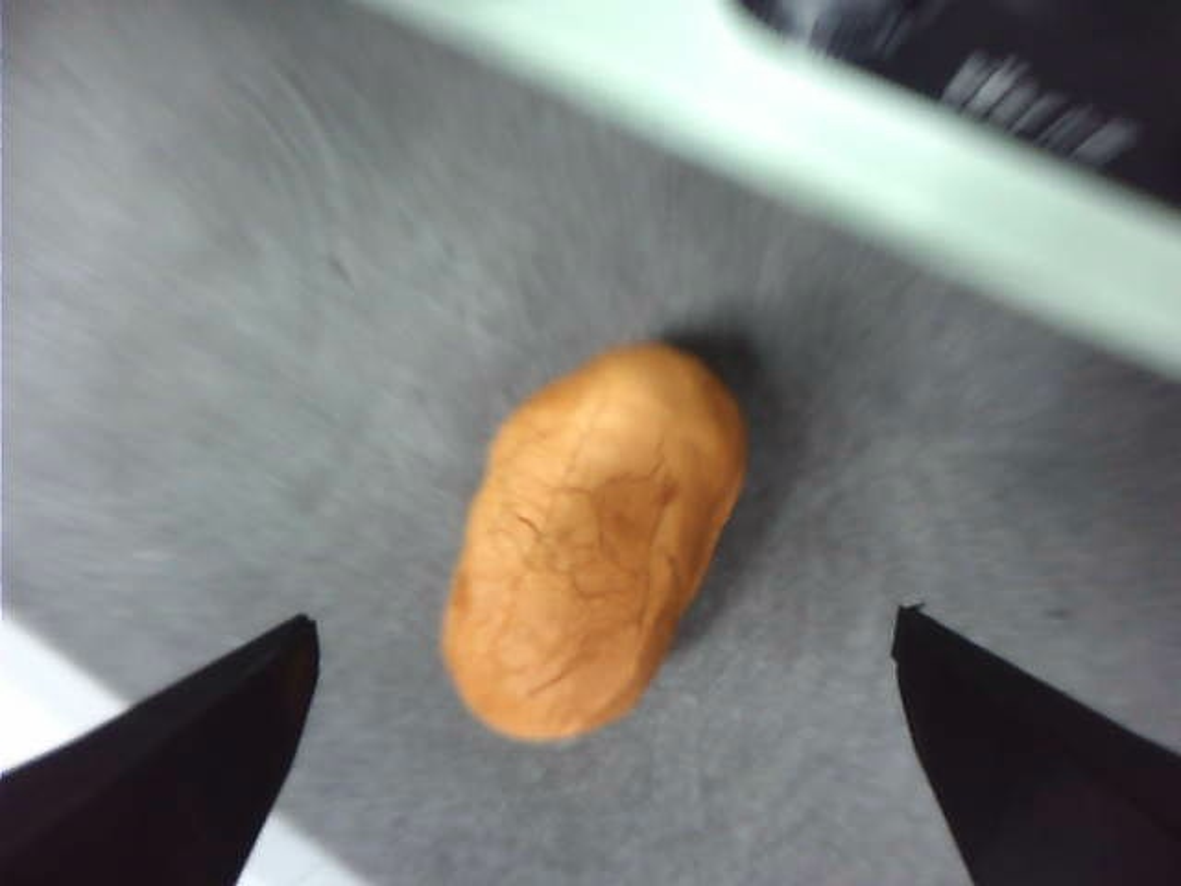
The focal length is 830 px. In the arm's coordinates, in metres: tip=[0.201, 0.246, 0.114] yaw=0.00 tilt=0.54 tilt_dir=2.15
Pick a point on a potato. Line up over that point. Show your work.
Potato: pixel (604, 499)
Where the gripper would land: (672, 607)
Offset right in the picture ≈ -0.014 m
Offset up in the picture ≈ 0.021 m
Picture right, in the arm's axes = (cos(yaw), sin(yaw)) = (cos(0.00), sin(0.00)) = (1.000, 0.000)
Picture up, in the arm's axes = (-sin(yaw), cos(yaw)) = (0.000, 1.000)
Move = offset right × picture right + offset up × picture up = -0.014 × (1.000, 0.000) + 0.021 × (0.000, 1.000) = (-0.014, 0.021) m
Target = tip + move = (0.201, 0.246) + (-0.014, 0.021) = (0.187, 0.267) m
Length of the move = √((-0.014)² + 0.021²) = 0.025 m
Lined up already (within 0.02 m)? 0.025 ≥ 0.02, so no
